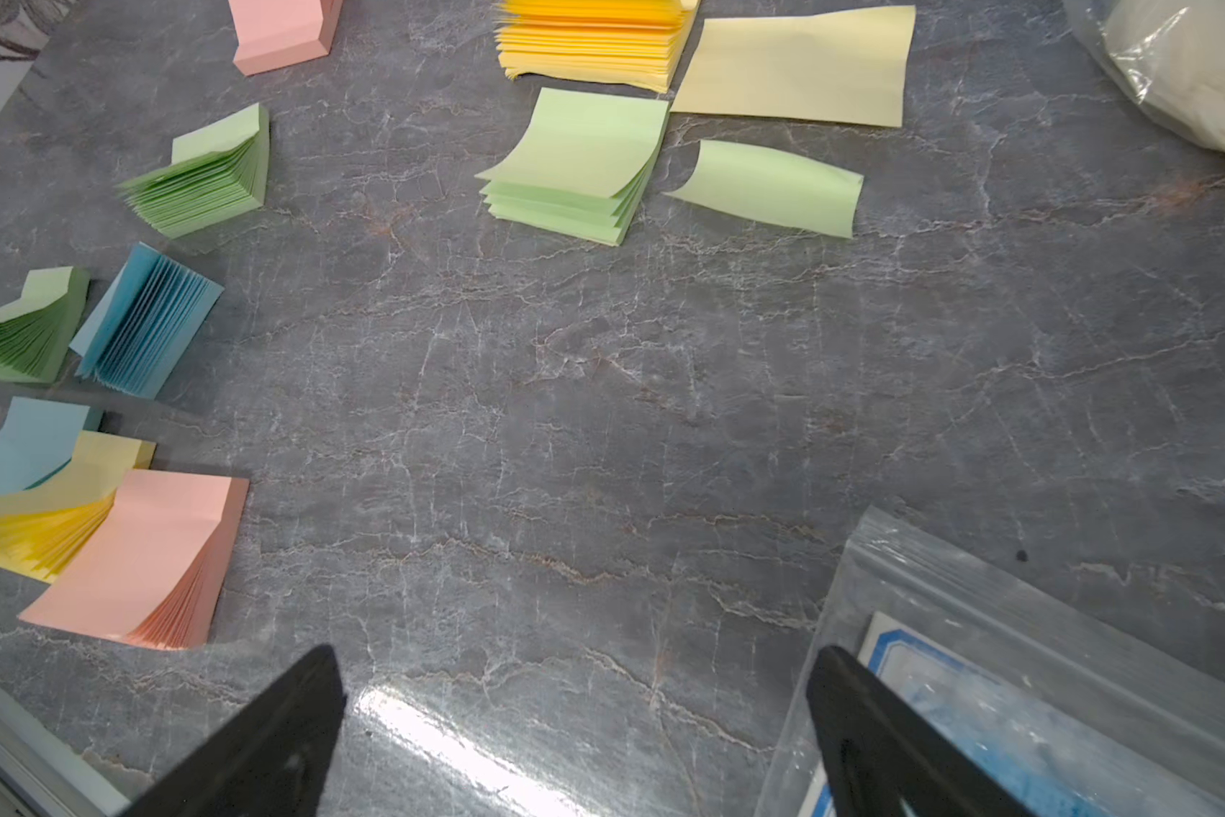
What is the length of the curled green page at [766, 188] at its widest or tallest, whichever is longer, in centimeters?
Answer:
7.7 centimeters.
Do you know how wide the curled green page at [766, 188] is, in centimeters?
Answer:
3.5 centimeters.
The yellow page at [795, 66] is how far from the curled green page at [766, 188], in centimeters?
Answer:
7.2 centimeters.
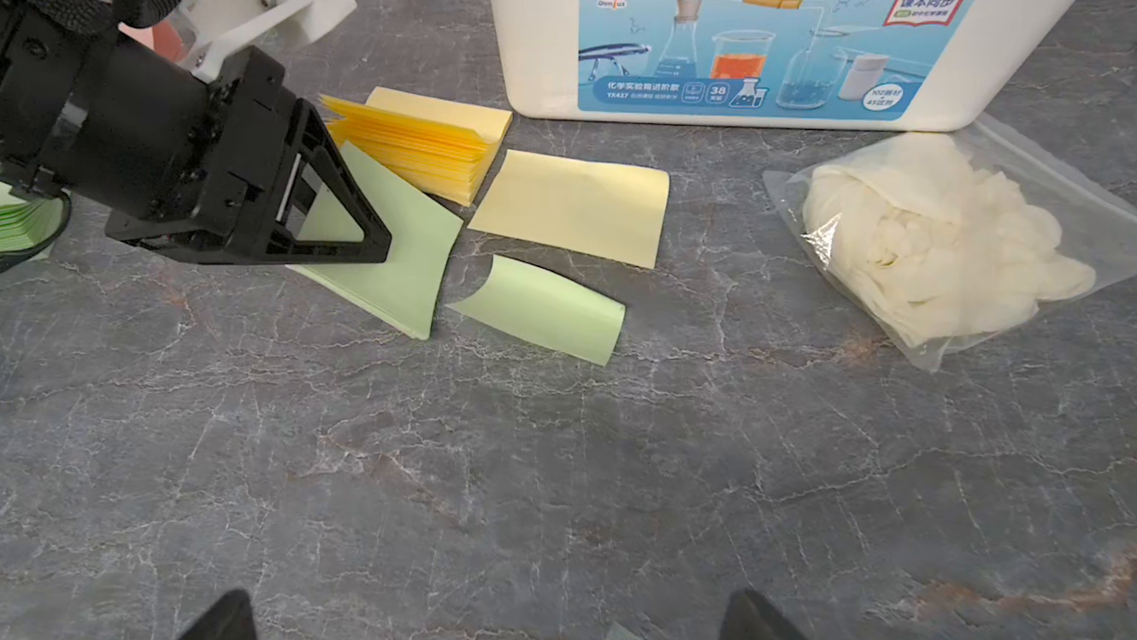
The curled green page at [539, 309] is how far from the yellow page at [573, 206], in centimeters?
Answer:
7.0 centimeters.
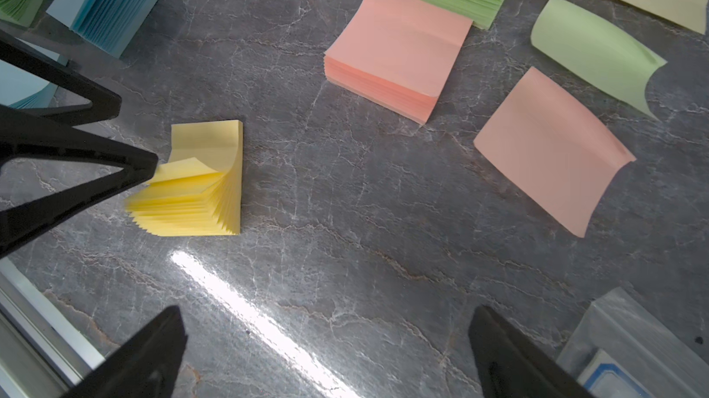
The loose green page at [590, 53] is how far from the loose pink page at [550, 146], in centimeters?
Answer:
6.8 centimeters.
